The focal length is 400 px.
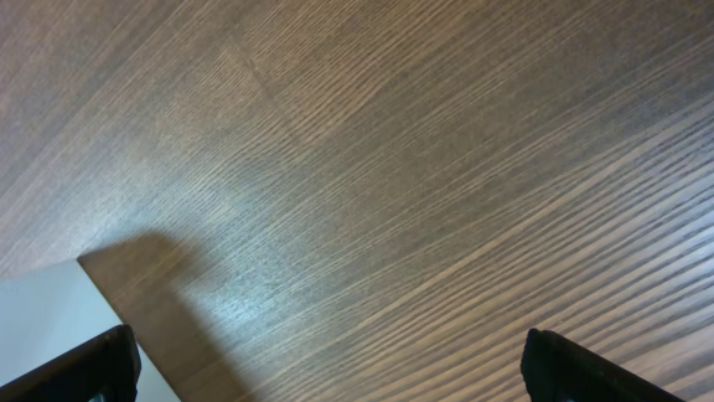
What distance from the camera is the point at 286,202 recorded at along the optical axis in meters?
0.290

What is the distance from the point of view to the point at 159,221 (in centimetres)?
31.8

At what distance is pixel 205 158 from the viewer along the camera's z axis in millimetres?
301

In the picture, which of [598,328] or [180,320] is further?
[180,320]

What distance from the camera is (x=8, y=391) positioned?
5.9 centimetres

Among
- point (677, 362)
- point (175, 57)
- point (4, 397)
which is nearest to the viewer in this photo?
point (4, 397)

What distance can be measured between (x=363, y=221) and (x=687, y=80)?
20.1 cm

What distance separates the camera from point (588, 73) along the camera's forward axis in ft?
0.774

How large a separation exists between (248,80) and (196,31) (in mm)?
56

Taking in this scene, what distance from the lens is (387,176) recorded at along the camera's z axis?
0.271 meters

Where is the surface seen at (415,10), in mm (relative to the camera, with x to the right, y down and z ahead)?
(37, -120, 253)

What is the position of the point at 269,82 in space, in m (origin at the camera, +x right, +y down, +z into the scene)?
(-0.062, -0.084, 0.282)

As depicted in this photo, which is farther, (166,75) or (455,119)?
(166,75)

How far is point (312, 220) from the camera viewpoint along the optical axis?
0.287 m

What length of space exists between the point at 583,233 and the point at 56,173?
41.1 cm

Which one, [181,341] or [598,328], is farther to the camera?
[181,341]

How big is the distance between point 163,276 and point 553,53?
1.062 feet

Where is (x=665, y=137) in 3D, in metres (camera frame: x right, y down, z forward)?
(0.173, -0.036, 0.231)

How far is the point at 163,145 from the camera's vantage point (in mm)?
309

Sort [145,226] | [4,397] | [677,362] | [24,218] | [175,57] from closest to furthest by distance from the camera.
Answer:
1. [4,397]
2. [677,362]
3. [175,57]
4. [145,226]
5. [24,218]

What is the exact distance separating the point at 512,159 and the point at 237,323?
23.4cm

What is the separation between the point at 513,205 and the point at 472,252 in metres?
0.039

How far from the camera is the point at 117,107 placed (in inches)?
12.38
